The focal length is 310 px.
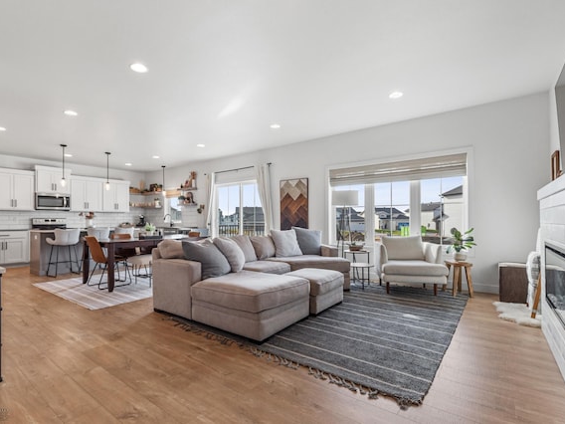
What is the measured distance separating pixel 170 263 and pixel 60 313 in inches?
55.9

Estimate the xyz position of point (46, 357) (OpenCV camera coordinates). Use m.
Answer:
(-1.80, 1.11, 2.26)

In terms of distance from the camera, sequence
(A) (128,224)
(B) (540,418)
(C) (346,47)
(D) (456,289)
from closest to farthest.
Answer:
(B) (540,418) < (C) (346,47) < (D) (456,289) < (A) (128,224)

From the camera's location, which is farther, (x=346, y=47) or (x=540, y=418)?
(x=346, y=47)

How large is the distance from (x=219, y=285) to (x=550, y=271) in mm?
2807

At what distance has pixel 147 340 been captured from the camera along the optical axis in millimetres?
2614

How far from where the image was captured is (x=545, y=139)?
4.04 m

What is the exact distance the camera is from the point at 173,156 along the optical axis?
7.50 m

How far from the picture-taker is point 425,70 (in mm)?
3314

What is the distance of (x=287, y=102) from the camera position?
13.6 ft

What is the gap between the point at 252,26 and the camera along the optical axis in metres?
2.47

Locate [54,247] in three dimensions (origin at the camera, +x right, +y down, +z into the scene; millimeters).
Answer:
(-4515, 698, 5869)

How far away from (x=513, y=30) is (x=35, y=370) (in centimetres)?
453

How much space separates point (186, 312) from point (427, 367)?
219cm

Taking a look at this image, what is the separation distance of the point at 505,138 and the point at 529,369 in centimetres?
319

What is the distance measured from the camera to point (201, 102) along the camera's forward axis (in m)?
4.07

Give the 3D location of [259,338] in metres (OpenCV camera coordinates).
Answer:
(-0.20, 1.06, 2.55)

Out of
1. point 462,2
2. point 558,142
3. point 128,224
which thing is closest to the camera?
point 462,2

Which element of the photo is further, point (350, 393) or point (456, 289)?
point (456, 289)

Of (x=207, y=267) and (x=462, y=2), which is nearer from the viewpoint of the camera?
(x=462, y=2)

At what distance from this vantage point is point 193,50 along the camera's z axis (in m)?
2.79

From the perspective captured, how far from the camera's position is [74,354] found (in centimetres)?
231

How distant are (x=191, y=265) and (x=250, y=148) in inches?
165
